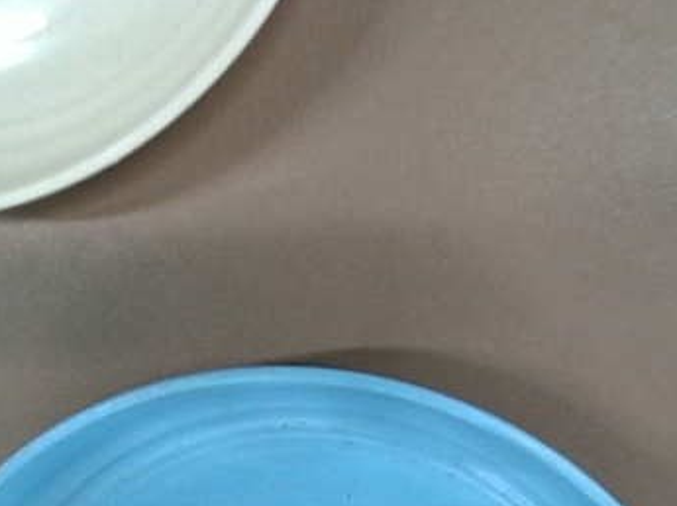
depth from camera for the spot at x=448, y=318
18 centimetres.
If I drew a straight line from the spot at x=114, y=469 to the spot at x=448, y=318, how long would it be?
9 centimetres.
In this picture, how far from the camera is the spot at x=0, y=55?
19 centimetres.
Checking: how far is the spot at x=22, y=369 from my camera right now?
20 centimetres.
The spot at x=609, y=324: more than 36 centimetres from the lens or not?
No.
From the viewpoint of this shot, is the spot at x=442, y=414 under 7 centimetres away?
No.
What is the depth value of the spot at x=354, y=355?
18 centimetres.
